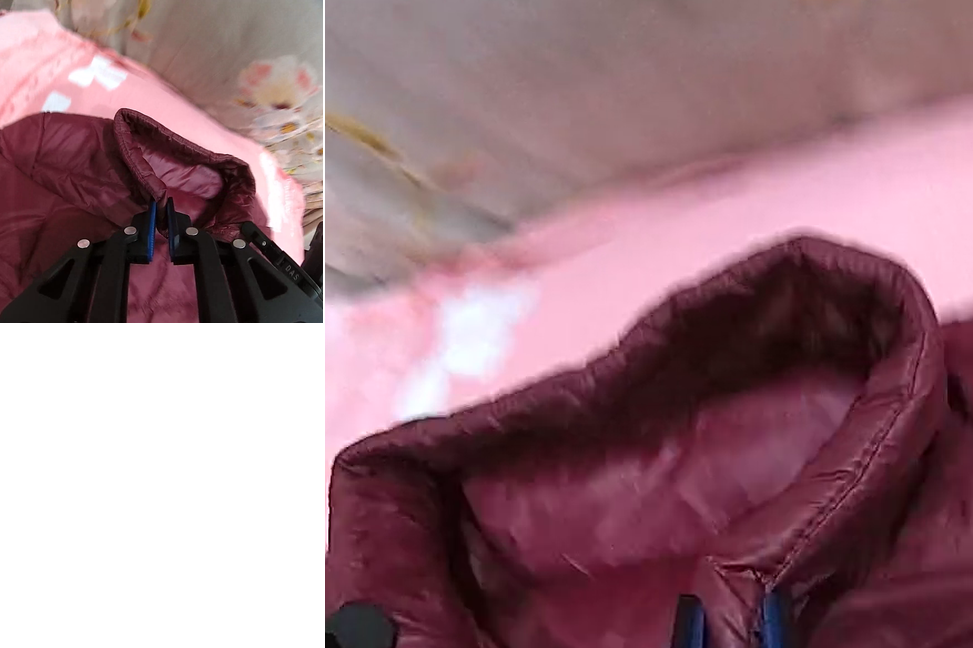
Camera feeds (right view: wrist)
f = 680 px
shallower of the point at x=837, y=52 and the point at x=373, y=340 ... The point at x=837, y=52
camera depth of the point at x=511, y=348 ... 0.38m
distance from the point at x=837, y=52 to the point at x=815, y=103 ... 0.04m
